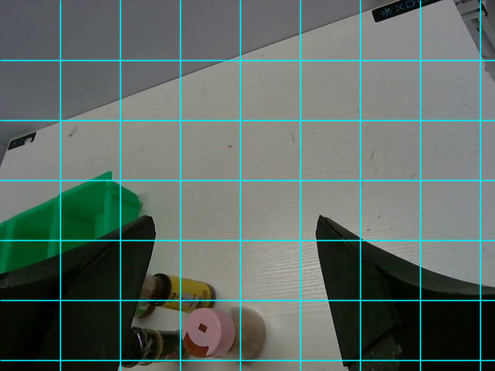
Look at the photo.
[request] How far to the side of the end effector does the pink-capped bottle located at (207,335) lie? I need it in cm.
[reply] It comes to 3.4cm left.
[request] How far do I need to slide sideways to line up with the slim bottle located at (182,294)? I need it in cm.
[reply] That's 7.3cm left.
